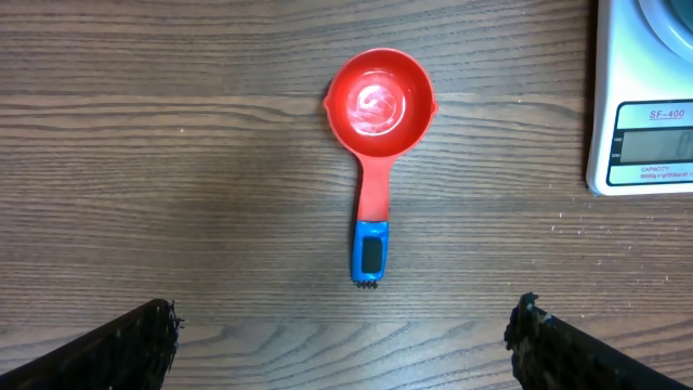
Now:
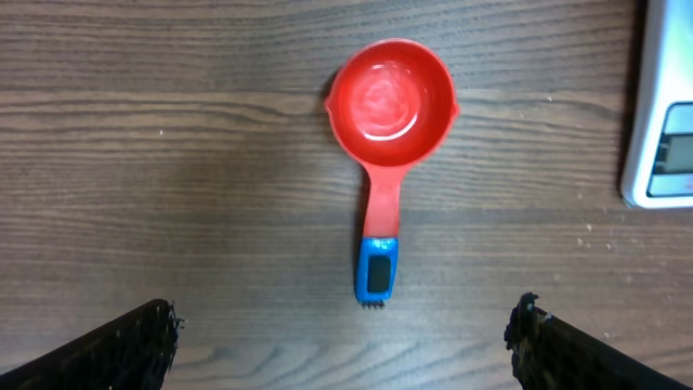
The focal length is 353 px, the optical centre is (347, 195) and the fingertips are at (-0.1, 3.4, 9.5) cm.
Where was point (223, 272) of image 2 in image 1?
[232, 255]
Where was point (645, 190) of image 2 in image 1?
[605, 179]
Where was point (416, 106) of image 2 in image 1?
[401, 106]
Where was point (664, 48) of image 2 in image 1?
[611, 56]
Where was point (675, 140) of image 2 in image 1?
[627, 134]
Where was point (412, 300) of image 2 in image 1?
[402, 282]
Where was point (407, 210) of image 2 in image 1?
[397, 199]
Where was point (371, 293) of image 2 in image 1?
[365, 273]
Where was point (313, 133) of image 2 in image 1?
[314, 131]
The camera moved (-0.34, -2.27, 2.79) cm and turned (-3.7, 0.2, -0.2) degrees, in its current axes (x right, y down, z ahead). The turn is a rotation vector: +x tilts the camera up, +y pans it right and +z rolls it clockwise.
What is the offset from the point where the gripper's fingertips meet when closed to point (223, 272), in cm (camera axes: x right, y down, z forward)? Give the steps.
Same point in image 1: (232, 255)
Lens distortion: small
With the camera's turn undone = (232, 255) rotated by (3.7, -0.2, 0.2) degrees = (231, 231)
Shift in y = 231 - 272 = -41 px
Pixels from centre = 231 - 195 = 36 px
Depth = (focal length * move down - pixels from centre * move ahead) / shift = (353 * (-2.27) - 36 * 2.79) / (-41) = (-801.31 - 100.44) / (-41) = -901.75 / (-41) = 22.0 cm
Right of the camera = (x - centre x) * depth / focal length = (223 - 347) * 22.0 / 353 = -7.7 cm
Down from the camera = (y - centre y) * depth / focal length = (272 - 195) * 22.0 / 353 = 4.8 cm
Offset = (right, down, depth) - fingertips = (-7.7, 4.8, 22.0) - (-0.1, 3.4, 9.5) = (-7.6, 1.4, 12.5) cm
Is that point where the fingertips would close? no
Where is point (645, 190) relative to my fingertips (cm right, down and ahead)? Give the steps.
Same point in image 1: (605, 179)
Lens distortion: small
With the camera's turn undone = (605, 179) rotated by (3.7, -0.2, 0.2) degrees = (604, 157)
Shift in x = 604 - 645 = -41 px
Pixels from centre = 604 - 347 = 257 px
Depth = (focal length * move right - pixels from centre * move ahead) / shift = (353 * (-0.34) - 257 * 2.79) / (-41) = (-120.02 - 717.03) / (-41) = -837.05 / (-41) = 20.4 cm
Right of the camera ≈ 17.5 cm
Down from the camera ≈ -0.3 cm
Offset = (right, down, depth) - fingertips = (17.5, -0.3, 20.4) - (-0.1, 3.4, 9.5) = (17.6, -3.7, 10.9) cm
Is that point where the fingertips would close? no
